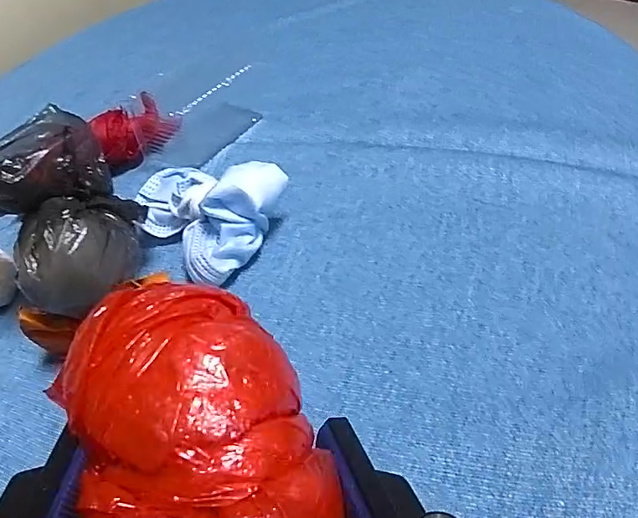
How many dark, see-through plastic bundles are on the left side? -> There are two dark plastic bundles.
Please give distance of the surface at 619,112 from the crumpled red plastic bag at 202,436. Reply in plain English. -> Looks like 320 millimeters.
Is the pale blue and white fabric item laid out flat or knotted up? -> Knotted up
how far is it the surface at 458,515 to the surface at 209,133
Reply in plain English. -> Roughly 287 millimeters in a straight line.
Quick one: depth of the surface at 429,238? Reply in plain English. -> It's about 236 millimeters away.
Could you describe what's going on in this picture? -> A gripper with dark jaws is at the bottom of the view, with a shiny red plastic bundle between its jaws. Beyond it, on a blue cloth-like surface, are dark translucent plastic bundles, a knotted pale blue and white item that looks like a face mask, a smaller red item and a clear plastic piece.
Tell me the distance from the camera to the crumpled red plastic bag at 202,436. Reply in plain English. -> It's roughly 89 millimeters from the lens.
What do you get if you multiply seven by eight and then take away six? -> Fifty
